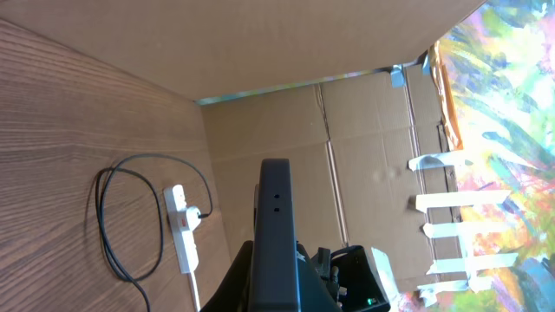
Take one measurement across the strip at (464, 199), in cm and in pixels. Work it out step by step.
True span ≈ 31.3 cm
Opposite edges: (415, 203), (506, 196)
Apparent span = √((506 − 415)² + (203 − 196)²) = 91 px
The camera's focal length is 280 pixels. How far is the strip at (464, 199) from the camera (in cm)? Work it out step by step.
Distance = focal length × true span ÷ apparent span = 280 × 31.3 ÷ 91 = 96.3 cm
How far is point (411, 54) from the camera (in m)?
0.862
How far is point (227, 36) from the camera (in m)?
0.510
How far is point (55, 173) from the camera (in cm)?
36.4
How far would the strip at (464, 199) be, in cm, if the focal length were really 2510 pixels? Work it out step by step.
Distance = focal length × true span ÷ apparent span = 2510 × 31.3 ÷ 91 = 863.3 cm
